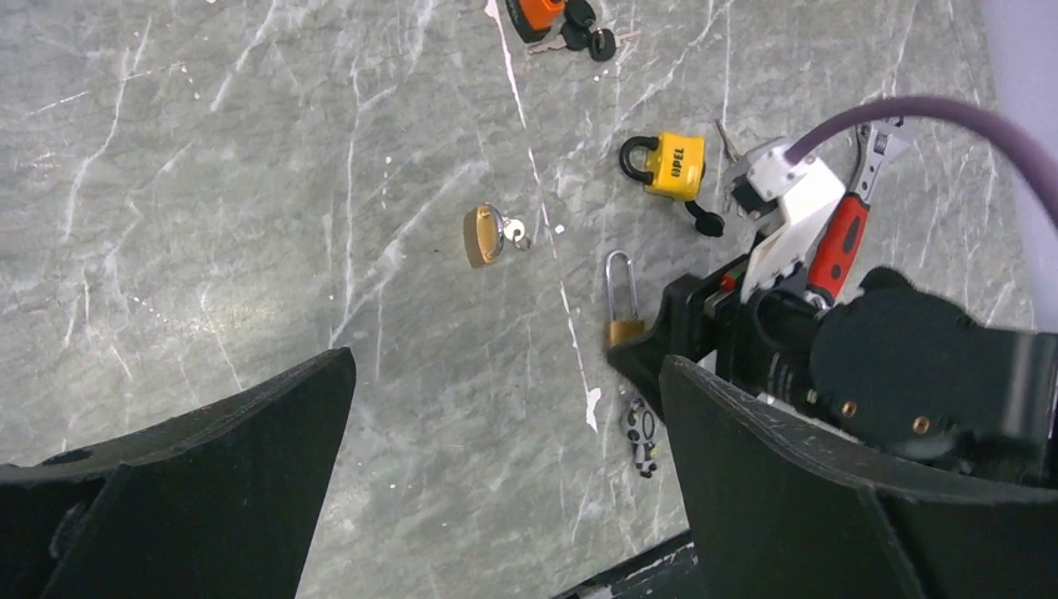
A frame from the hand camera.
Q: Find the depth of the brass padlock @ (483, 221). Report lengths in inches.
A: 13.3in
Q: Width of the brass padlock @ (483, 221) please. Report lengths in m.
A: 0.026m
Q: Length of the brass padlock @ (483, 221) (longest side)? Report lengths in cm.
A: 3.8cm
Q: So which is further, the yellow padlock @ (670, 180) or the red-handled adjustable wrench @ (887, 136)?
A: the red-handled adjustable wrench
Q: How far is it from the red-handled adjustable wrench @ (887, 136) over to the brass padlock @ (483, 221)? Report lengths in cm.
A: 43.1cm
